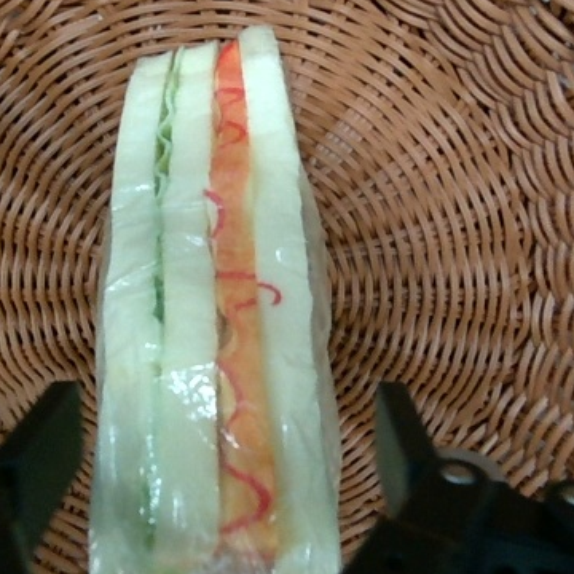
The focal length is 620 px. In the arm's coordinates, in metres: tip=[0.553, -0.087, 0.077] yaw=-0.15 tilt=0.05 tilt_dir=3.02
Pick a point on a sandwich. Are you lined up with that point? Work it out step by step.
Sandwich: pixel (216, 326)
Spot straight below the gripper: (232, 402)
Gap right in the image ≈ 0.000 m
Gap up in the image ≈ 0.029 m
Image right, in the arm's axes = (cos(yaw), sin(yaw)) = (cos(-0.15), sin(-0.15)) = (0.989, -0.149)
Image up, in the arm's axes = (-sin(yaw), cos(yaw)) = (0.149, 0.989)
Move = gap right · image right + gap up · image up = 0.000 · (0.989, -0.149) + 0.029 · (0.149, 0.989) = (0.004, 0.029) m
Goal = tip + move = (0.553, -0.087) + (0.004, 0.029) = (0.557, -0.058) m
Distance to move = √(0.004² + 0.029²) = 0.029 m
Lined up (within 0.02 m)? 0.029 ≥ 0.02, so no
